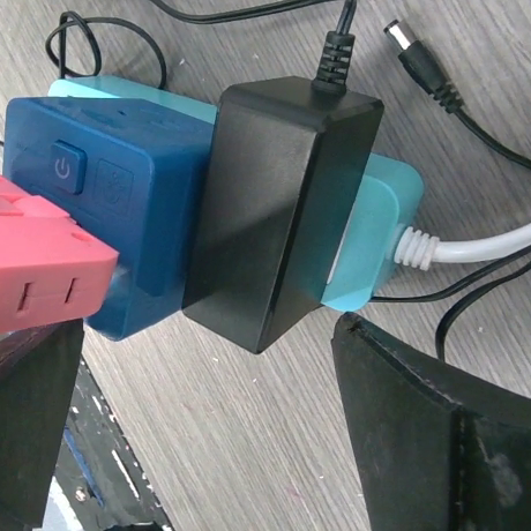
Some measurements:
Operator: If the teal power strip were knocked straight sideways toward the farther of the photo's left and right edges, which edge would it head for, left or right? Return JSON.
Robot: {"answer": "left"}
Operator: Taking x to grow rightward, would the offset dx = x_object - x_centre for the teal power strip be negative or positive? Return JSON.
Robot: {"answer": "positive"}
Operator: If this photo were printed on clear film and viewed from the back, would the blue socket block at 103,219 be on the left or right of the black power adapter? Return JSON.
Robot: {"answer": "right"}
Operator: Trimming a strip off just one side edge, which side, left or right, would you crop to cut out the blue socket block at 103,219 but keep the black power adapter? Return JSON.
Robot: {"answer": "left"}
